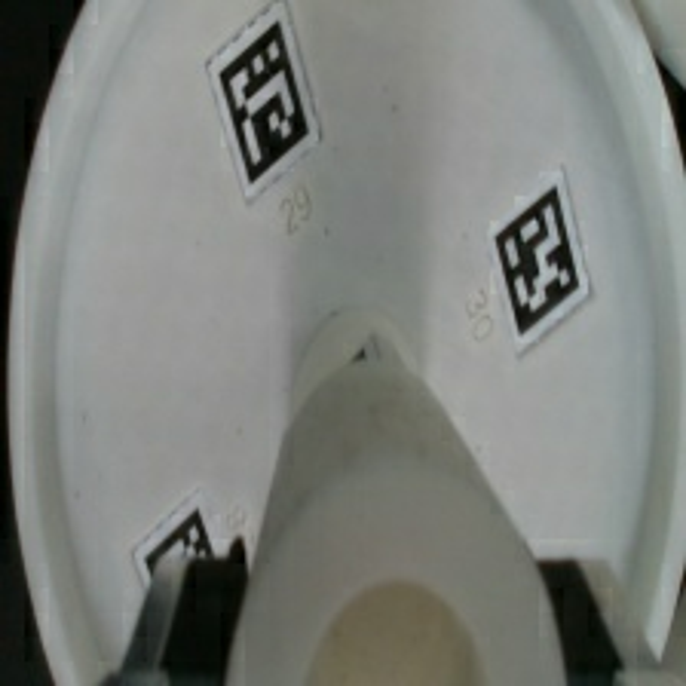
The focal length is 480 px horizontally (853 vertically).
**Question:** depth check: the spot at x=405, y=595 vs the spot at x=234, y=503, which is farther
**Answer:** The spot at x=234, y=503.

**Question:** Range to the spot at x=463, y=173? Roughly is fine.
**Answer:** 0.15 metres.

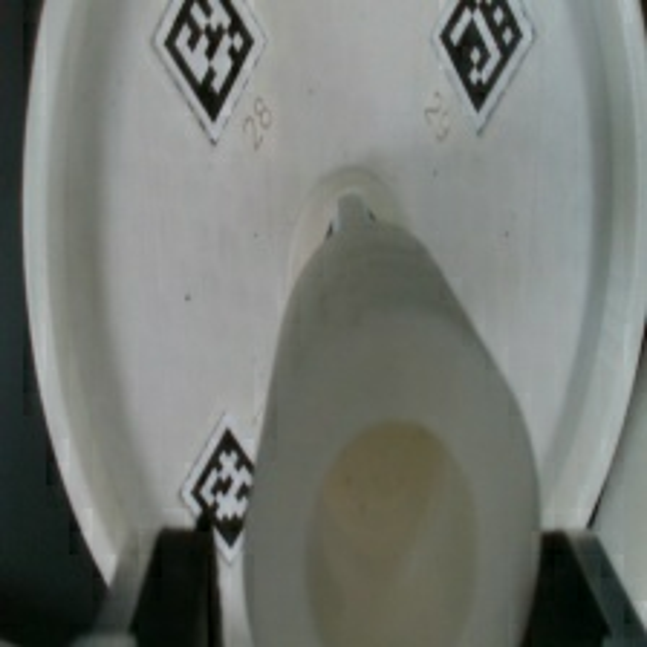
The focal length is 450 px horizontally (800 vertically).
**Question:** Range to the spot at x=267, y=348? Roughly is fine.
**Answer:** 0.16 metres.

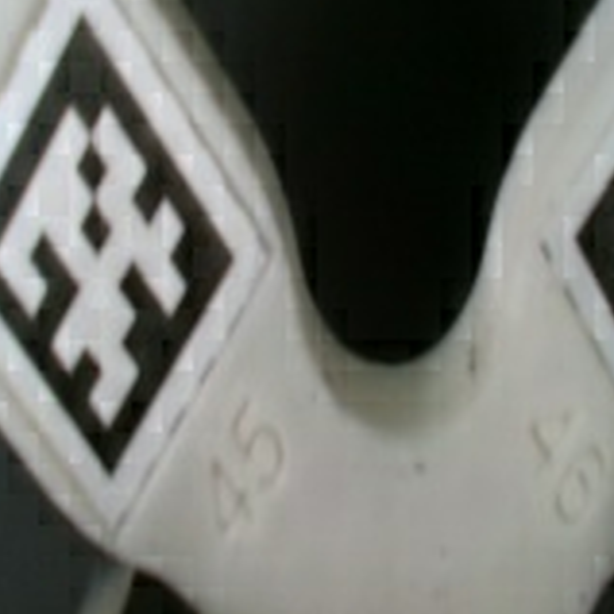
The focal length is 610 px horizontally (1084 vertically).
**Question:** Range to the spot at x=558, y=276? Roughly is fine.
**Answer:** 0.06 metres.

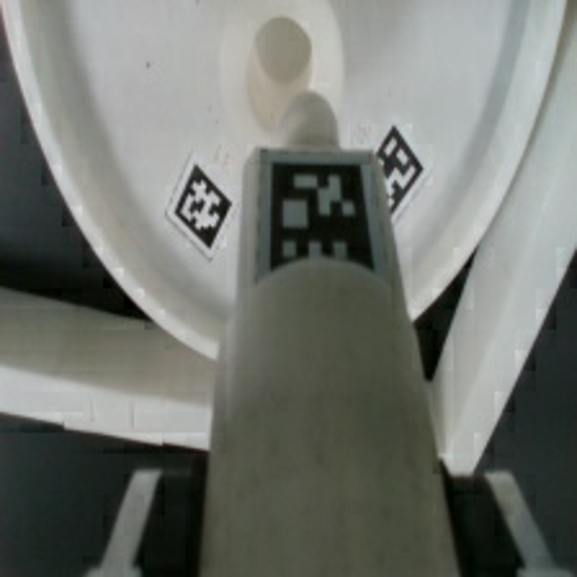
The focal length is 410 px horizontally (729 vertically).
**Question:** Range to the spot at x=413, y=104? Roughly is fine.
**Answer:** 0.18 metres.

